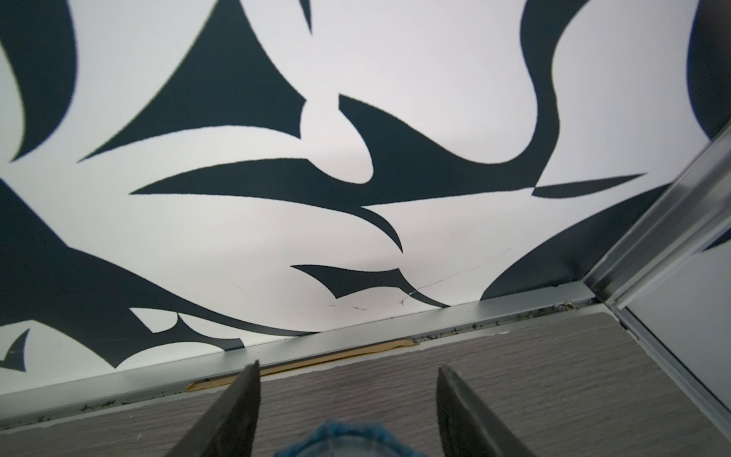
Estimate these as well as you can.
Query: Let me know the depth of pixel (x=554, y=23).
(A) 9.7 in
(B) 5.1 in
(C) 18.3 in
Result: (B)
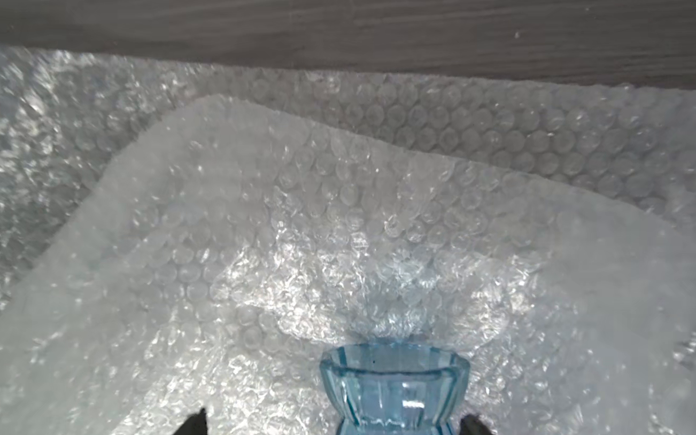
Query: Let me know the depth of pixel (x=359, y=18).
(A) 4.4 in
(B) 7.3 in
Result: (B)
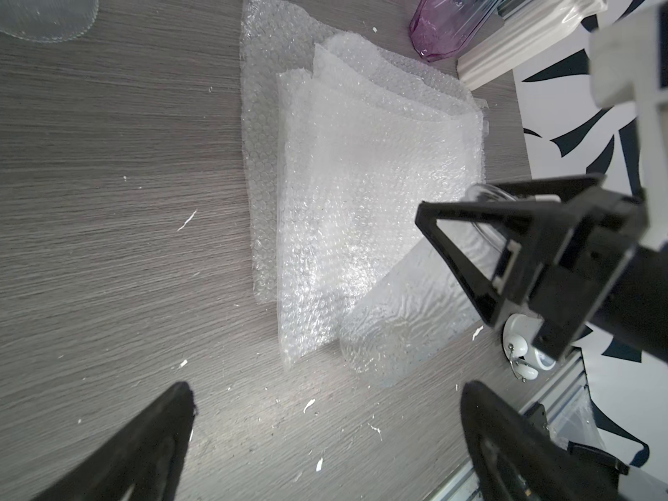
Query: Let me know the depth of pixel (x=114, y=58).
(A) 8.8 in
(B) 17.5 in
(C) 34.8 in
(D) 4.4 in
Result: (A)
